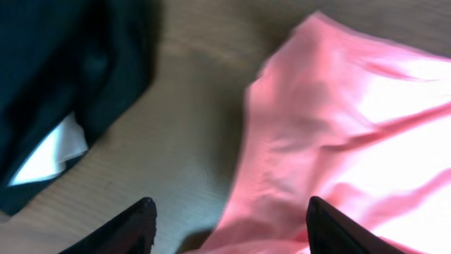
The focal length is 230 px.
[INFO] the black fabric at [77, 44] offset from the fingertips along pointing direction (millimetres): 89
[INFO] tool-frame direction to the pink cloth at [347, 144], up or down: down
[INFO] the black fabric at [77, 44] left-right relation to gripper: left
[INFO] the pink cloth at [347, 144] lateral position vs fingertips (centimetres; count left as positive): -9.9
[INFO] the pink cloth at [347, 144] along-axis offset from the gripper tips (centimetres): 9.2
